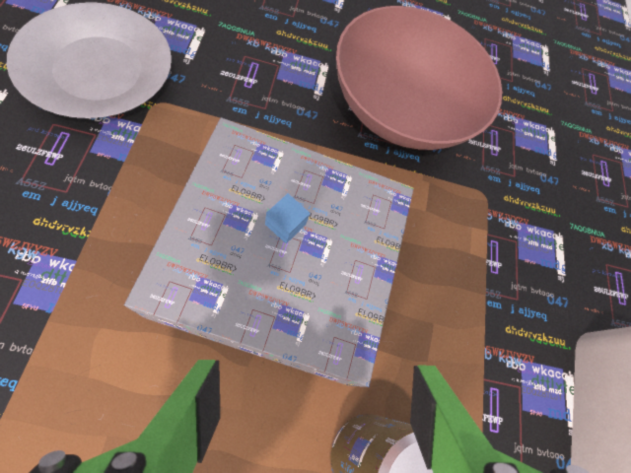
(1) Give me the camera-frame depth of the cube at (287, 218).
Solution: around 0.286 metres
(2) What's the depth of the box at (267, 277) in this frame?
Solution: around 0.292 metres
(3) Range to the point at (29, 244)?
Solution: around 0.328 metres
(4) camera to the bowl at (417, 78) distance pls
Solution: around 0.472 metres
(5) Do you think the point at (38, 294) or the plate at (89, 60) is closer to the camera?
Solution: the point at (38, 294)
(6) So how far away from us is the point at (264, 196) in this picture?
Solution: around 0.316 metres
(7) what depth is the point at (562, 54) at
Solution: around 0.549 metres
